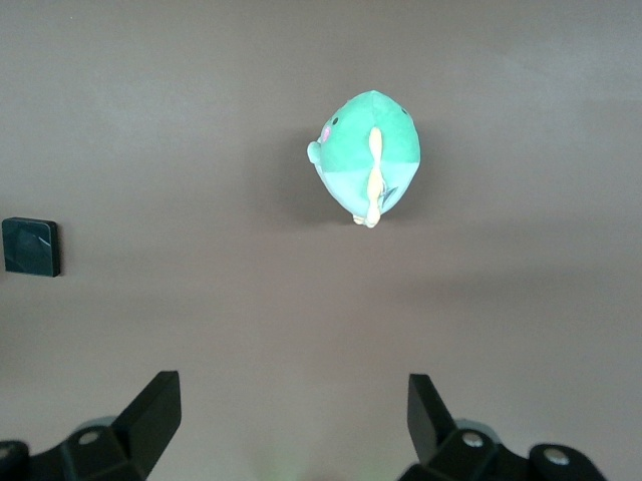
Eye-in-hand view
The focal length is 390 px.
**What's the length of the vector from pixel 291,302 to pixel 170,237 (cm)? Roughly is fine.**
~20cm

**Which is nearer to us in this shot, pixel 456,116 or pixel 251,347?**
pixel 456,116

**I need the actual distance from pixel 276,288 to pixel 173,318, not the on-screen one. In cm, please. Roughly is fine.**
~17cm

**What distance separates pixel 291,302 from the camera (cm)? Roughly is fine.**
~59cm

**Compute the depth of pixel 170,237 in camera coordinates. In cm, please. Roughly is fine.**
~57cm

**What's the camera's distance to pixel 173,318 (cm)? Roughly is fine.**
~60cm

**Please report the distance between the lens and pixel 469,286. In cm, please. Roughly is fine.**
~58cm

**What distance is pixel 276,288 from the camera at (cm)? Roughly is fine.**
~59cm

